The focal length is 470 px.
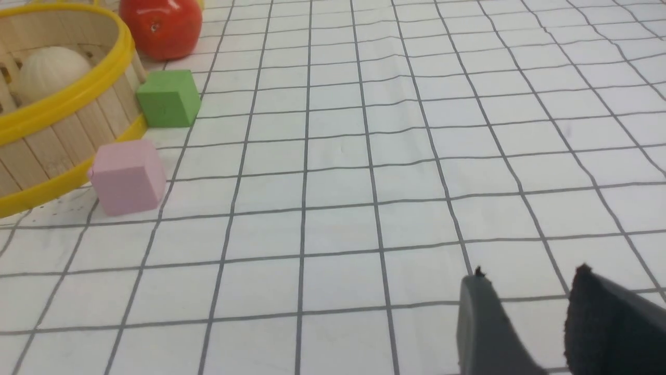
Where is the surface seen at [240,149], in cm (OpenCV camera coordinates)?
(-7.9, -3.6, 36.5)

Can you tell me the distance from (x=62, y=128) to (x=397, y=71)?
274 millimetres

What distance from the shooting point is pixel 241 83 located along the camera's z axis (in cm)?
43.8

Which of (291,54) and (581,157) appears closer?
(581,157)

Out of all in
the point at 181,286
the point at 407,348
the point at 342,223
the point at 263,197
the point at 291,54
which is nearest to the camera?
the point at 407,348

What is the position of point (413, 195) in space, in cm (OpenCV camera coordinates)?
(4.7, 0.0, 31.3)

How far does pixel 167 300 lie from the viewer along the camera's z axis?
0.265 meters

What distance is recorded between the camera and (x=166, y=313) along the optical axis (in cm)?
26.0

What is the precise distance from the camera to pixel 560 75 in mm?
410

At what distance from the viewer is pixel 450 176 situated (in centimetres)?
32.5

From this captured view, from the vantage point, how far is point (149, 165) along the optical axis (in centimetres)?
30.9

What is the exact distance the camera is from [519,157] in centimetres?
33.4

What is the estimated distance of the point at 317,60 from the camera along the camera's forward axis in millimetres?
461

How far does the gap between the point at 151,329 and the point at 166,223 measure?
0.079m

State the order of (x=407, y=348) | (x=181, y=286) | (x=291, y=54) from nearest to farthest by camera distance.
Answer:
(x=407, y=348) < (x=181, y=286) < (x=291, y=54)

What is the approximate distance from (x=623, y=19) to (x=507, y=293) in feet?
1.234

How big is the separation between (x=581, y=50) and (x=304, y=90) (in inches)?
10.19

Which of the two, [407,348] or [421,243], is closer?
[407,348]

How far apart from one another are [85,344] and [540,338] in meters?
0.233

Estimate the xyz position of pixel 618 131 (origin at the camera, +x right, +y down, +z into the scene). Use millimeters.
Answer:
(202, -47, 348)

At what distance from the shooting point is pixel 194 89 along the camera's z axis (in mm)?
400

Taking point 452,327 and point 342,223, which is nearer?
point 452,327

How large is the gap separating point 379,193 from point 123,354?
177 mm
